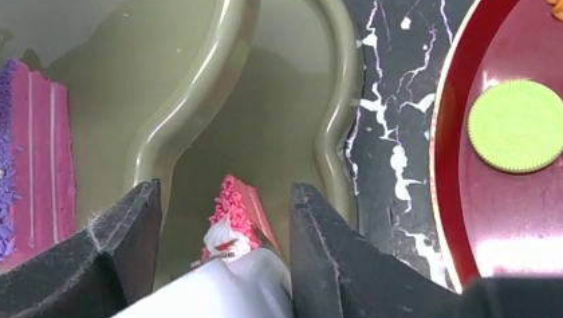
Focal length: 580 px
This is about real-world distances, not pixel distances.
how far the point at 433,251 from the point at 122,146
~16.1 centimetres
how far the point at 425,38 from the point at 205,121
~16.2 centimetres
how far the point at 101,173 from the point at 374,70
~17.2 centimetres
